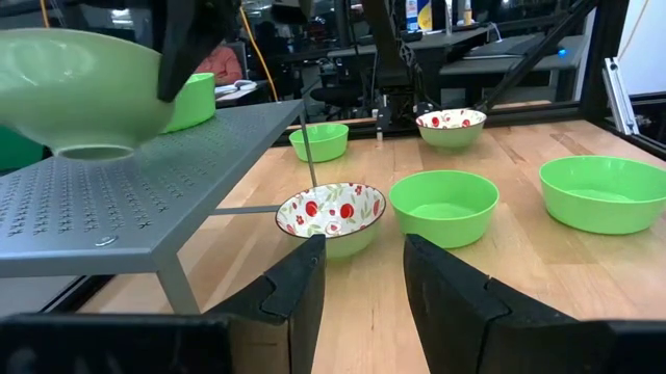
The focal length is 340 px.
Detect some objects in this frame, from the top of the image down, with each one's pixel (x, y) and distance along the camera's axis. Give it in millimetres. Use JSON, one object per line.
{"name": "floral patterned bowl", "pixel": [459, 128], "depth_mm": 558}
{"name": "green plastic bowl", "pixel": [327, 141], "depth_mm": 638}
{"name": "green plastic bowl", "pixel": [587, 193], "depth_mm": 413}
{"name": "green plastic bowl", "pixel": [449, 209], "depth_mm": 432}
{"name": "floral patterned bowl", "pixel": [348, 214], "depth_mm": 421}
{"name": "gray metal rack", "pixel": [59, 216], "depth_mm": 199}

